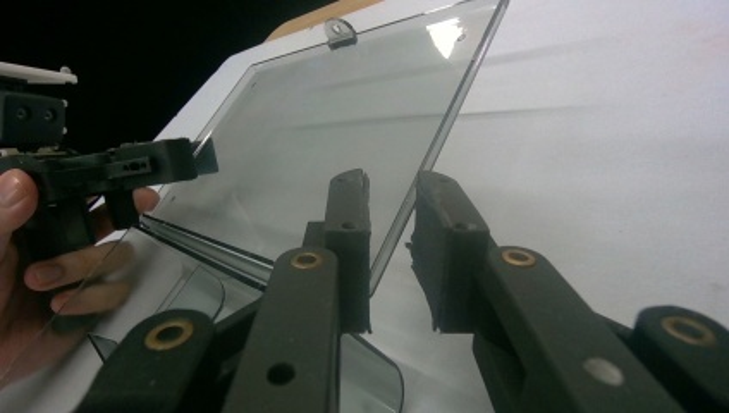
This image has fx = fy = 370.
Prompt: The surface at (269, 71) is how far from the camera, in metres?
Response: 0.407 m

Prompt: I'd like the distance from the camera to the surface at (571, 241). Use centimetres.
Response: 12.1 cm

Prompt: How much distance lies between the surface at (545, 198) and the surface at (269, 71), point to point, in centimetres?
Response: 35.2 cm

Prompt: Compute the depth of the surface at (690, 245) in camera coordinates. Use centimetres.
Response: 10.3 cm

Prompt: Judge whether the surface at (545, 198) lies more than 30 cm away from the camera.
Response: No

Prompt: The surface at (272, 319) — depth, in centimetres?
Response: 5.7 cm

